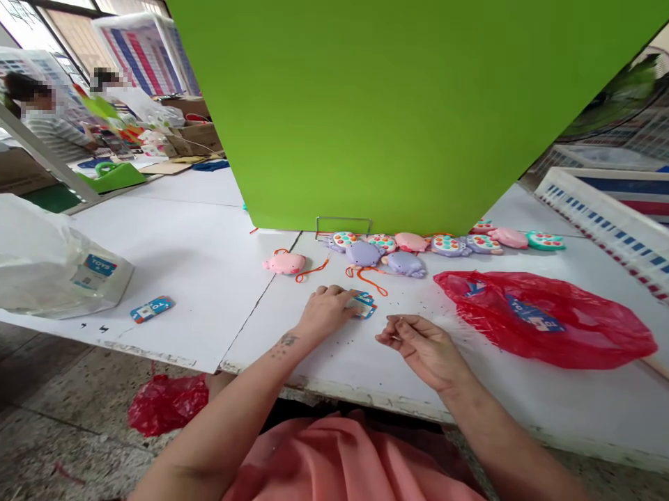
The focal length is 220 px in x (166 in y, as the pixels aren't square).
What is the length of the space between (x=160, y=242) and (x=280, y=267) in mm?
400

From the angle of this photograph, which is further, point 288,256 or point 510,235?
point 510,235

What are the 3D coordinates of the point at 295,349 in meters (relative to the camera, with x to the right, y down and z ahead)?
(-0.055, 0.183, 0.300)

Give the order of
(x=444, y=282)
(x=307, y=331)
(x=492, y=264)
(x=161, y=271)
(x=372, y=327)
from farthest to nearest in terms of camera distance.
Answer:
(x=492, y=264), (x=161, y=271), (x=444, y=282), (x=372, y=327), (x=307, y=331)

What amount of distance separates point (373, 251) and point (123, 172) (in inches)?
42.05

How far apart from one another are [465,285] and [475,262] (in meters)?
0.101

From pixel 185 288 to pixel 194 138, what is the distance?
119.2 centimetres

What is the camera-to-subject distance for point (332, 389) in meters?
0.324

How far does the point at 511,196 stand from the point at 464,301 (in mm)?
789

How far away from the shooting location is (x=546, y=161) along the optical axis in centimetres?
250.4

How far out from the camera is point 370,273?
0.512 m

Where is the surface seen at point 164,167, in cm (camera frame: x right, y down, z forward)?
(-86.2, -56.0, 102.8)

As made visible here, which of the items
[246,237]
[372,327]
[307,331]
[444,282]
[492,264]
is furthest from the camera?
[246,237]

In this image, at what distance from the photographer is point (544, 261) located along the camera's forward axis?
577mm

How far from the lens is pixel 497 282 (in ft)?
1.430

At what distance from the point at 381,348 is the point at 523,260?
474 mm

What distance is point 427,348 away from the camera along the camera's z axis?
0.286 m

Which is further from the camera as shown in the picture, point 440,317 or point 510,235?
point 510,235

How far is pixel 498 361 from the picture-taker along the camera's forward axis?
361 mm

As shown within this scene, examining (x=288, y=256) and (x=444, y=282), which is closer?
(x=444, y=282)

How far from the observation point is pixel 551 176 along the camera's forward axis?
0.825 m

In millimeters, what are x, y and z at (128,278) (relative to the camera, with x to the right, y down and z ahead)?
(-477, 87, 467)

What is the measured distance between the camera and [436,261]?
1.817ft
